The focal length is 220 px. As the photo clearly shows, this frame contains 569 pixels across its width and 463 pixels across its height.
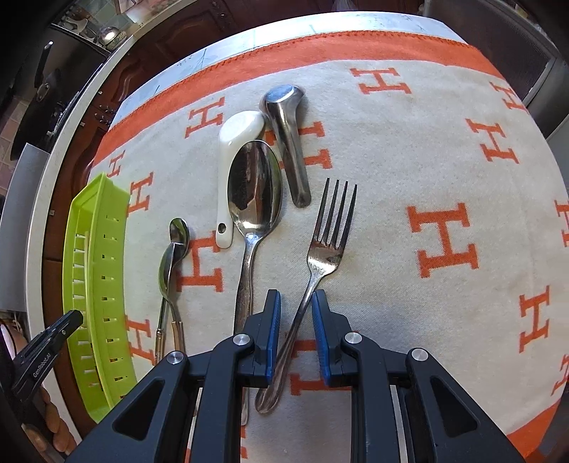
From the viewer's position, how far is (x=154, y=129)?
0.207 meters

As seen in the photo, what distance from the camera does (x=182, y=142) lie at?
183 millimetres

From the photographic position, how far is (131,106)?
26.4 cm

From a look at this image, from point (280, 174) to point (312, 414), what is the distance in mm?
160

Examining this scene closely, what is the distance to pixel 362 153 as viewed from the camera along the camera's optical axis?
0.446 feet

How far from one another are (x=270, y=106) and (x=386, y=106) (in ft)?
0.300

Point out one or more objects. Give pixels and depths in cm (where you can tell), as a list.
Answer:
- green tray [92, 270]
- fork handle [302, 310]: 12.7 cm
- white ceramic spoon [233, 149]: 14.1 cm
- metal soup spoon [286, 139]: 13.3 cm
- large metal spoon [254, 192]: 13.0 cm

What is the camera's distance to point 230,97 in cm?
17.9

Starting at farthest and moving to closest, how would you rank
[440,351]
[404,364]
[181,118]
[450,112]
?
[181,118], [450,112], [440,351], [404,364]

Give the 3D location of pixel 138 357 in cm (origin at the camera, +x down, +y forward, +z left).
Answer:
(11.3, 15.5, 15.5)

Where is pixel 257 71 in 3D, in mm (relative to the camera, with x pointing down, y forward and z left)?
(-188, 180, 40)

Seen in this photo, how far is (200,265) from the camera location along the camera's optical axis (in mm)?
151

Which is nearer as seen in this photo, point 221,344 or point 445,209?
point 221,344

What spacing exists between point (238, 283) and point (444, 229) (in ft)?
0.459

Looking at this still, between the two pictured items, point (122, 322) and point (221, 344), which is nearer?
point (221, 344)

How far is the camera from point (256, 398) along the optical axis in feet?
0.405

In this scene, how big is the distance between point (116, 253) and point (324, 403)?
0.230 m

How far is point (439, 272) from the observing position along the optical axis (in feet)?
0.365
